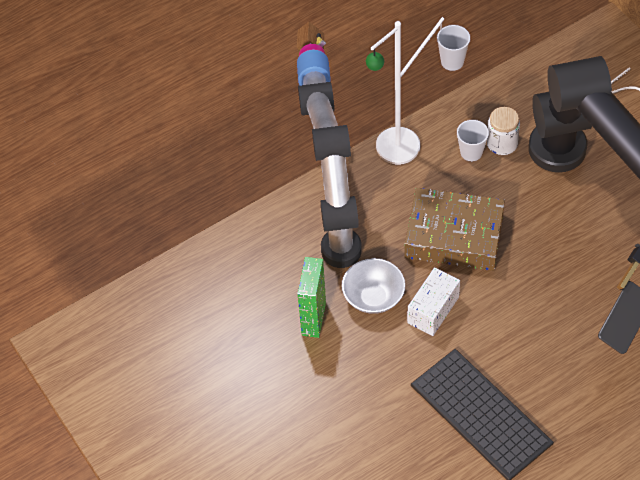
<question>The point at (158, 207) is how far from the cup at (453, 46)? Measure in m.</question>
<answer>1.20 m</answer>
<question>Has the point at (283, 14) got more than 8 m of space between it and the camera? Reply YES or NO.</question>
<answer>NO</answer>
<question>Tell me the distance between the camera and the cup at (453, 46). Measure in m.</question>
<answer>3.83 m</answer>
